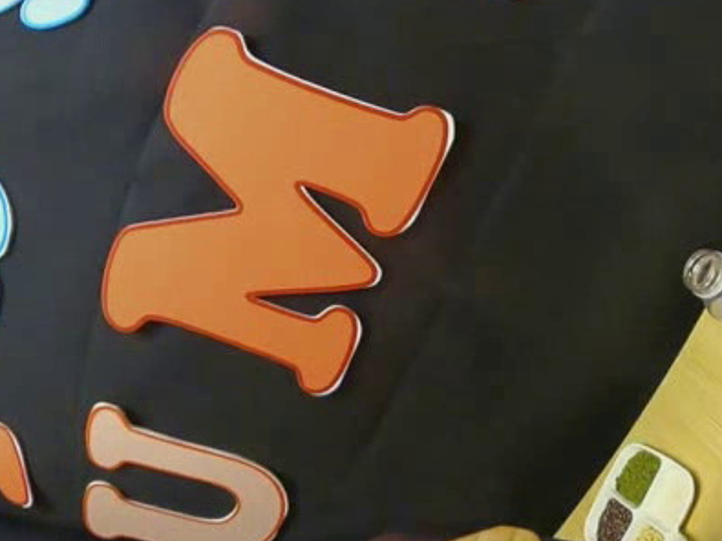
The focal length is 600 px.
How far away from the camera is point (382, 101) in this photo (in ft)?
1.872

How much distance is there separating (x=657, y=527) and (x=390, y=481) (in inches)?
13.72

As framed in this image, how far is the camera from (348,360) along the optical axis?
0.659 metres

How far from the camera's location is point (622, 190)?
0.601 meters

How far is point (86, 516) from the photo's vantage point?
0.747 meters

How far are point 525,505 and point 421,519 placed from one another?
0.153 m

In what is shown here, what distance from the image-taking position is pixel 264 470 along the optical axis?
2.342 ft

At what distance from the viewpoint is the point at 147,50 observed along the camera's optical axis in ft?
1.803

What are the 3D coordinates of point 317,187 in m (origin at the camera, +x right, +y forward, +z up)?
(-0.046, 0.595, 0.097)

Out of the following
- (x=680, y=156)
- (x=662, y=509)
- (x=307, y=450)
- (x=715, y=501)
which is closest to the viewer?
(x=715, y=501)

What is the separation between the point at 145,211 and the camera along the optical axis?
60.0 centimetres

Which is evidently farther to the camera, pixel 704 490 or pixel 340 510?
pixel 340 510

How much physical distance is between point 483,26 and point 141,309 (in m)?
0.505

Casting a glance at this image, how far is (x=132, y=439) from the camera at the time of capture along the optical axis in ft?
2.277

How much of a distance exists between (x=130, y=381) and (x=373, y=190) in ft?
1.275

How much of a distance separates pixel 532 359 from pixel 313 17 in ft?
1.644

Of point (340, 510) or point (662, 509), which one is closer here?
point (662, 509)

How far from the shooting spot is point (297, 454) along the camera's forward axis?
27.70 inches

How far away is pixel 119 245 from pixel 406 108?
34.9cm

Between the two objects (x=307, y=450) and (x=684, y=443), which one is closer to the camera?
(x=684, y=443)

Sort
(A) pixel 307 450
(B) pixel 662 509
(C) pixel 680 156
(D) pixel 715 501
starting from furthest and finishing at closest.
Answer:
(A) pixel 307 450 → (C) pixel 680 156 → (B) pixel 662 509 → (D) pixel 715 501

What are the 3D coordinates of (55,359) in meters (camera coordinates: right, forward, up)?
(-0.389, 0.657, -0.119)

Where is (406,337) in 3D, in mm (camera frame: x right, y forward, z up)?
(51, 652, -85)
